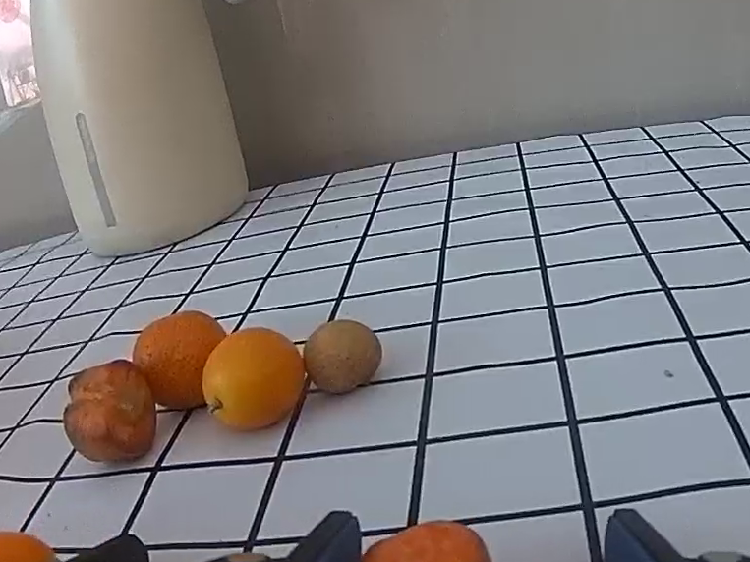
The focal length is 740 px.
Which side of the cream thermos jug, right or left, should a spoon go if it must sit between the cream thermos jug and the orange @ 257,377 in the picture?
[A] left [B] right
B
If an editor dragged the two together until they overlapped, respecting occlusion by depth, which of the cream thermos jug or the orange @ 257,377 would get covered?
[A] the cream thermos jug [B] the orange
A
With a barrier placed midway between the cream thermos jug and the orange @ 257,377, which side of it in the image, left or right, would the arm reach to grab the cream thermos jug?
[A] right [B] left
B
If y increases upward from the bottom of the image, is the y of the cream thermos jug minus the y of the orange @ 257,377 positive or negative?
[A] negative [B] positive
B
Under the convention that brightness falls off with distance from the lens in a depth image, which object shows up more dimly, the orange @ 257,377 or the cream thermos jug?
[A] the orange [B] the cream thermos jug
B
